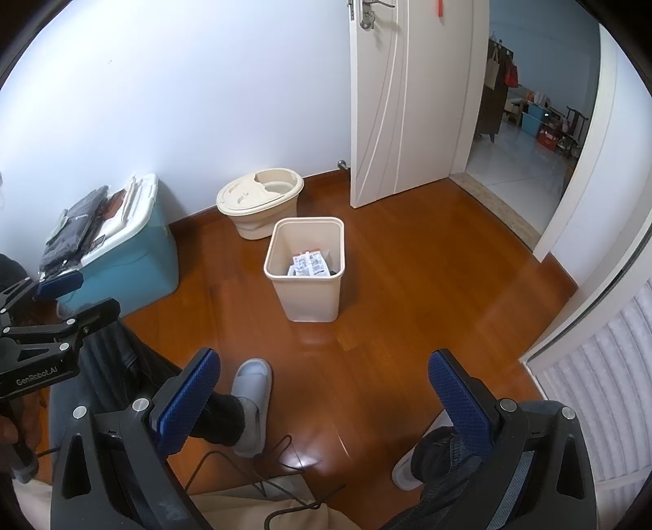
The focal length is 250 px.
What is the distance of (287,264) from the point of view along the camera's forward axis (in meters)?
0.80

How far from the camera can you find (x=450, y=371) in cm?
8.5

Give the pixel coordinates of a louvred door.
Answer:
[603,391]

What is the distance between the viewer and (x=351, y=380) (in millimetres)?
672

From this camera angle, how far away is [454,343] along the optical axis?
2.356ft

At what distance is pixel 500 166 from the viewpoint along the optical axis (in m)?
1.57

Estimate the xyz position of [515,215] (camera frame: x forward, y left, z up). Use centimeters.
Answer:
(112.8, -112.6, 37.1)

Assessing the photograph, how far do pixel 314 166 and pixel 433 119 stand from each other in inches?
26.22

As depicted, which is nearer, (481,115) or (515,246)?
(515,246)

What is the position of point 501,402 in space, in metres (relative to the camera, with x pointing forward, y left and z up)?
(0.064, -0.062, -0.043)

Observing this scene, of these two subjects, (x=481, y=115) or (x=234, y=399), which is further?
(x=481, y=115)

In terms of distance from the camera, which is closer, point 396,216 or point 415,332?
point 415,332

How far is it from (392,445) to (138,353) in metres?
0.62

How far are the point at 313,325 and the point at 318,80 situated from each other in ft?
3.35

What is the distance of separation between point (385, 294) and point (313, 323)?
0.874 ft

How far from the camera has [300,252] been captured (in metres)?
0.82

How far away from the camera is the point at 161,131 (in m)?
0.72

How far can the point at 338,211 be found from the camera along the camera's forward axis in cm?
115.2
